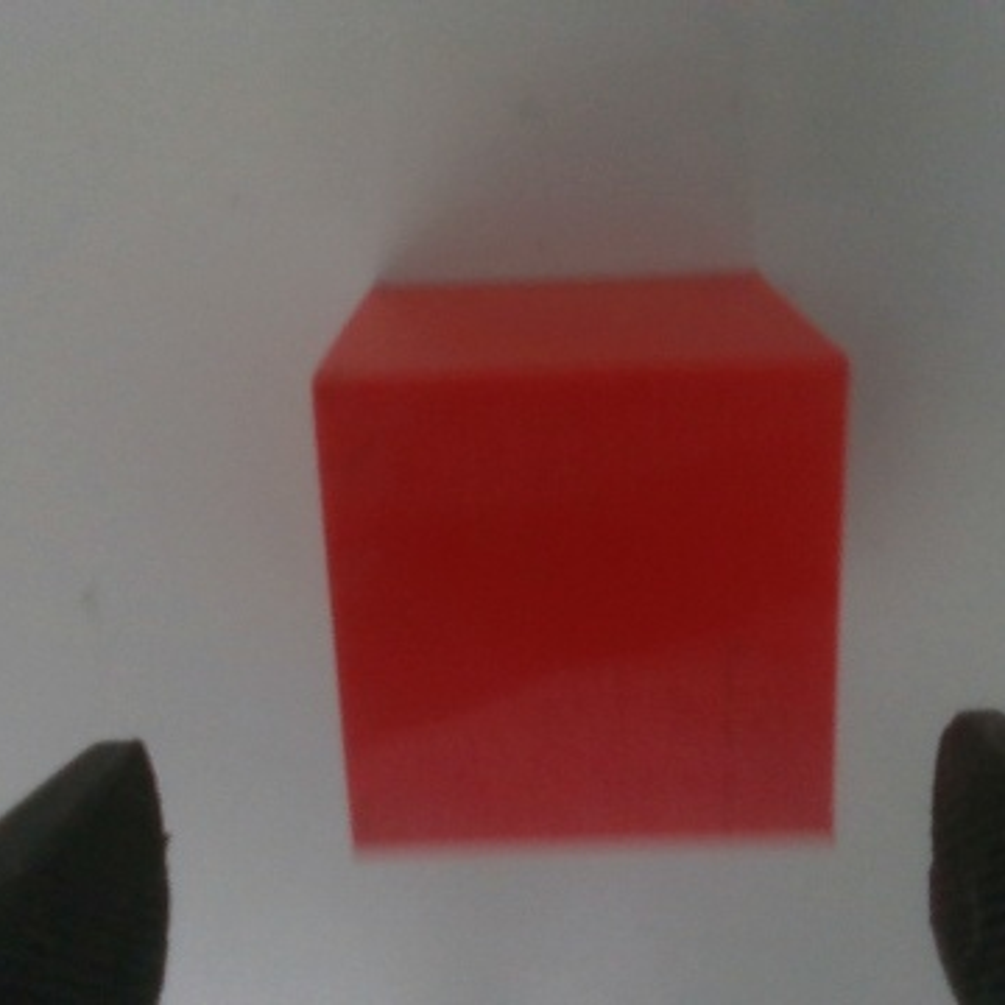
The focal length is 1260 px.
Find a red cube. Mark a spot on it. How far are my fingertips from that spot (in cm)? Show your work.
Where the fingertips would meet: pixel (572, 812), depth ≈ 11.9 cm
Red cube: pixel (579, 431), depth ≈ 11.5 cm
Forward = object depth - fingertip depth = 11.5 - 11.9 = -0.4 cm
Right of the fingertips ≈ 0.0 cm
Down from the fingertips ≈ -3.6 cm
Straight-line distance = sqrt(forward^2 + right^2 + down^2) = sqrt((-0.4)^2 + 0.0^2 + (-3.6)^2) = 3.6 cm
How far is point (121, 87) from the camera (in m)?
0.152
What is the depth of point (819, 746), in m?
0.127
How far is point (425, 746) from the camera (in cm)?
12.5
